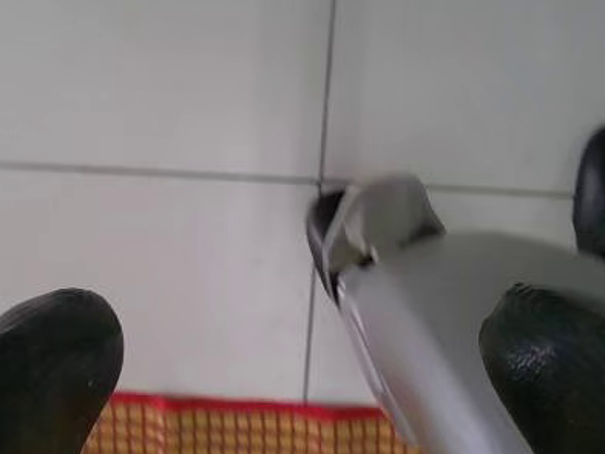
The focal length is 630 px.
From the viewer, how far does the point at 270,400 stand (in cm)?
62.6

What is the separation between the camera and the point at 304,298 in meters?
0.608

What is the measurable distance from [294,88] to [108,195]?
8.14 inches

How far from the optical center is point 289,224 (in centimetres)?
60.9

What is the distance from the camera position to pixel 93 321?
0.293 ft

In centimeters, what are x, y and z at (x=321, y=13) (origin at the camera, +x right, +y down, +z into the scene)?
(1.6, -19.5, 59.6)

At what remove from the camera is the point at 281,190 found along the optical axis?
60.8 centimetres

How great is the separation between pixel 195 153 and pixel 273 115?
84 mm

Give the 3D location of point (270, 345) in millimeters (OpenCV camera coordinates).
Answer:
(-32, 116, 607)

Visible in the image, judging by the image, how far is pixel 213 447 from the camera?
0.636m

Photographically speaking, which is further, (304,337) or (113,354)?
(304,337)

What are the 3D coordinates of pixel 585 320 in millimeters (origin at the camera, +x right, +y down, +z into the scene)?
(36, 12, 82)

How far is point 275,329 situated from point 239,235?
98mm

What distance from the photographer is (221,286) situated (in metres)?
0.609

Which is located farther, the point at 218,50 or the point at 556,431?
the point at 218,50

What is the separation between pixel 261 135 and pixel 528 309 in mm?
526

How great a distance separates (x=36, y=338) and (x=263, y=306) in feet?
1.762

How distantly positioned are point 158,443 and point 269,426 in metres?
0.119

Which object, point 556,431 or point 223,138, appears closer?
point 556,431

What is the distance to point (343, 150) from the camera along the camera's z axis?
60.4 cm

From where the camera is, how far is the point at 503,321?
0.100 metres
